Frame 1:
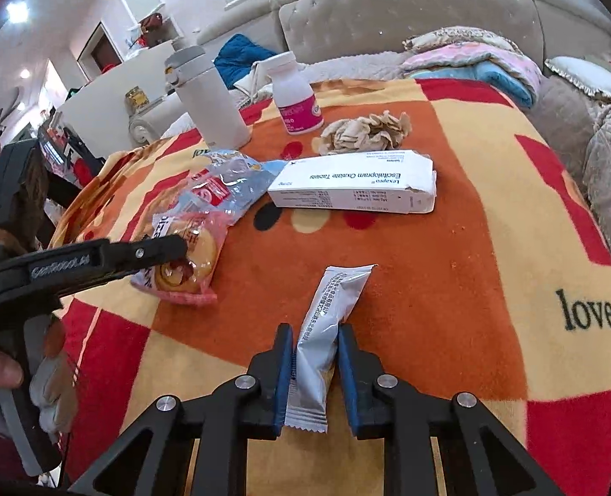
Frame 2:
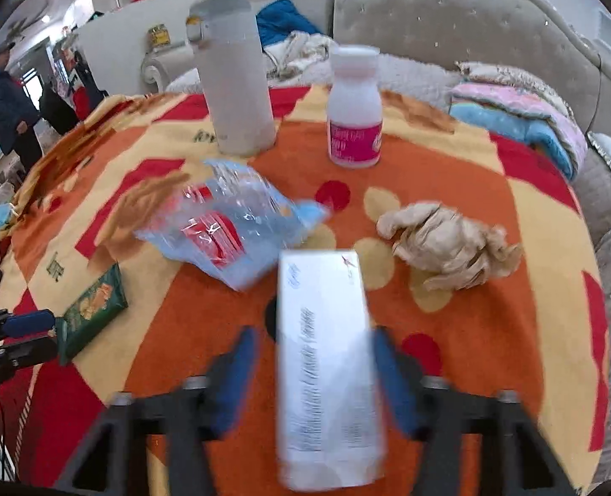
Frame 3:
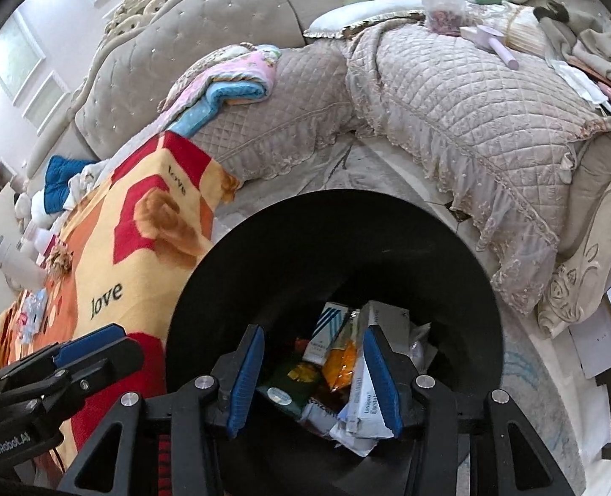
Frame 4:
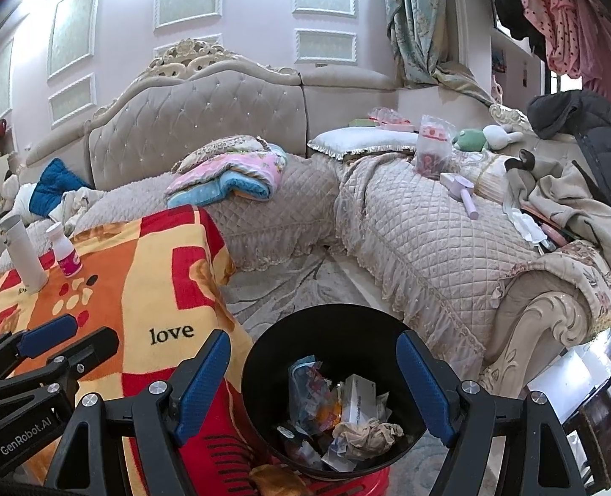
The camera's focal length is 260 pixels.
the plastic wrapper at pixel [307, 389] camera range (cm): 29.2
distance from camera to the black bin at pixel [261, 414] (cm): 25.2
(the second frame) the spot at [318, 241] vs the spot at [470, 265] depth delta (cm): 5.8
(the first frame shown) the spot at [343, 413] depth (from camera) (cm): 10.3
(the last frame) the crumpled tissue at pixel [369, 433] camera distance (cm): 23.3
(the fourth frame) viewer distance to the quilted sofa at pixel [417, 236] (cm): 71.5
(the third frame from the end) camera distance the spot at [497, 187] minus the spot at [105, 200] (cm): -5.0
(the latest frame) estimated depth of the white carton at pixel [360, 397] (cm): 31.0
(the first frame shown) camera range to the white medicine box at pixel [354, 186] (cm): 17.0
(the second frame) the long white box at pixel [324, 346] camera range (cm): 10.8
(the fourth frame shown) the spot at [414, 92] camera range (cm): 151.5
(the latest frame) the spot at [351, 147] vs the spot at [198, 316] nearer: spot at [198, 316]
